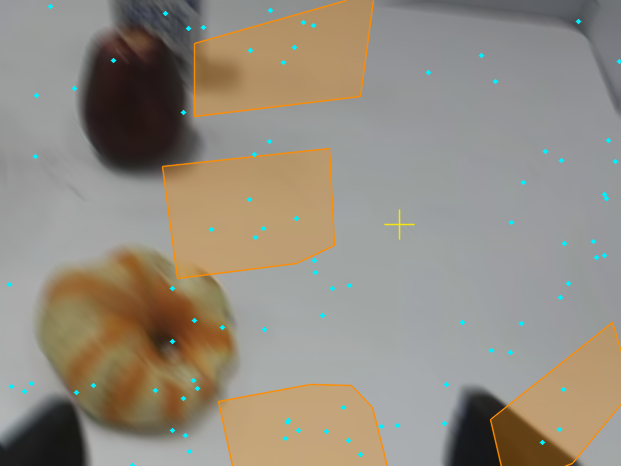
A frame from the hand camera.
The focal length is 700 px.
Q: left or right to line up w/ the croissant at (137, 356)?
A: The croissant at (137, 356)? left.
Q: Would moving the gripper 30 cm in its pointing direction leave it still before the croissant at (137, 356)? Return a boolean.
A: false
